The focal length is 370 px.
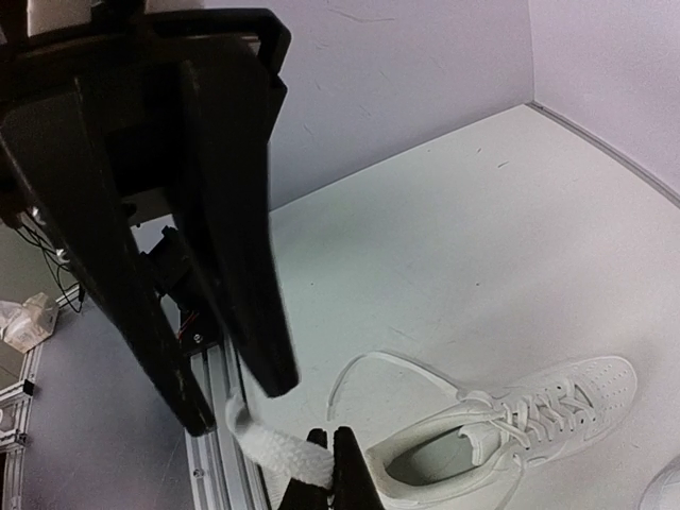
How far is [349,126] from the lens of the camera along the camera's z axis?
65.3 centimetres

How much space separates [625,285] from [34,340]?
109.4 centimetres

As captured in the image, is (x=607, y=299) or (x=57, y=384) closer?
(x=607, y=299)

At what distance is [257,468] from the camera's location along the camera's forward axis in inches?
14.56

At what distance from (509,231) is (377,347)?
25.2cm

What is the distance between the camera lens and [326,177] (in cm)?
70.8

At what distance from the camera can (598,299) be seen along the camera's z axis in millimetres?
368

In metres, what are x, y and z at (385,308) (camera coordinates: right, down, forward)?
(0.068, 0.068, 0.466)

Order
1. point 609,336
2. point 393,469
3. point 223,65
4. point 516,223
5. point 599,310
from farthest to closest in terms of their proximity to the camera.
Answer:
point 516,223, point 599,310, point 609,336, point 393,469, point 223,65

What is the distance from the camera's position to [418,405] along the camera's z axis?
1.205 ft

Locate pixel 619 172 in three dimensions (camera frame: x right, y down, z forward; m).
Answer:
(0.491, -0.142, 0.481)

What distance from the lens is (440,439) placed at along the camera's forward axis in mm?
307

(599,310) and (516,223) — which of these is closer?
(599,310)

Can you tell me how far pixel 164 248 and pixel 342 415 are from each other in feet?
1.01

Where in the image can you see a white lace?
(277, 451)

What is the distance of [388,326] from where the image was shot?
1.466 ft

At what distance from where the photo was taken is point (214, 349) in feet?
1.62

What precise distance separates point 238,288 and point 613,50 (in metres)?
0.72
